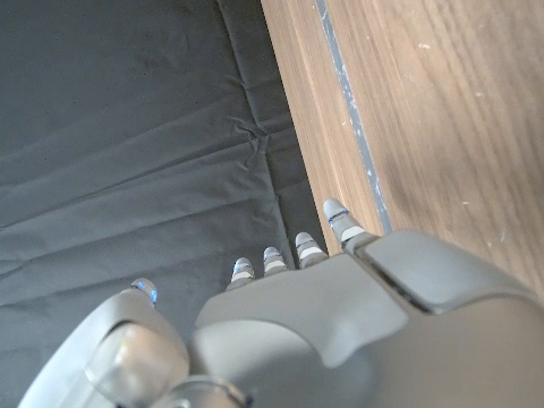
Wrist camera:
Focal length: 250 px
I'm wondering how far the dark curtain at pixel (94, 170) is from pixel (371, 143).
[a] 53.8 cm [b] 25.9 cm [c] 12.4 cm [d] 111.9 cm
a
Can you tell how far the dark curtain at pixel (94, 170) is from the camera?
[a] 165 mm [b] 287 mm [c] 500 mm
c
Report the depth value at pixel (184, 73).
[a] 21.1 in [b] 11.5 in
a
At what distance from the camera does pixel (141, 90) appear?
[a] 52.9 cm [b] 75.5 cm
a
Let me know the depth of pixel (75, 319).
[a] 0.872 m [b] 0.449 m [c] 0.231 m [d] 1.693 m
b
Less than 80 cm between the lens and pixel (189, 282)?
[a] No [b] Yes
b
